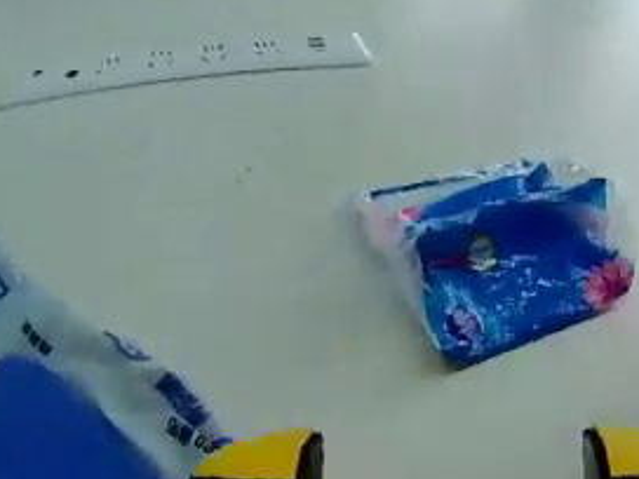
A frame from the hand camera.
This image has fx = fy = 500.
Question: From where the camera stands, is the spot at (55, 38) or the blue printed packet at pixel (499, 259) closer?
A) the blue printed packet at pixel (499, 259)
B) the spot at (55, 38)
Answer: A)

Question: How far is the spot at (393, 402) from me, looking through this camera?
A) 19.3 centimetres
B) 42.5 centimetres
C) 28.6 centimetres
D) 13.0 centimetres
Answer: A)

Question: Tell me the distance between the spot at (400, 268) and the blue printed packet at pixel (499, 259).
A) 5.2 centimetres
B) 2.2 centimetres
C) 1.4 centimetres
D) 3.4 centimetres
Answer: A)

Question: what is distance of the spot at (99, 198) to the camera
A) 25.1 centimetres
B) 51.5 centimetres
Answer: A)

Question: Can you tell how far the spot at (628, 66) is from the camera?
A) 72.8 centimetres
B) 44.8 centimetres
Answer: B)

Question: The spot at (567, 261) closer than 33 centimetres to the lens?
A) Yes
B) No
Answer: A)

